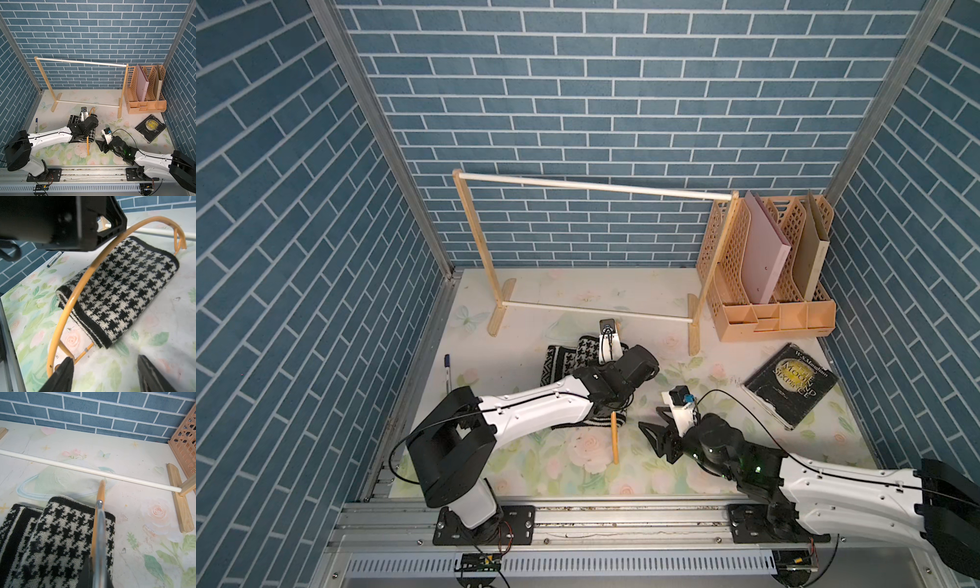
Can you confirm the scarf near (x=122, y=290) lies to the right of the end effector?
yes

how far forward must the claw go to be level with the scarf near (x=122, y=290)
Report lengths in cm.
12.0 cm

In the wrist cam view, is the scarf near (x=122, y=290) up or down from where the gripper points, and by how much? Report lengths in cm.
up 1.0 cm

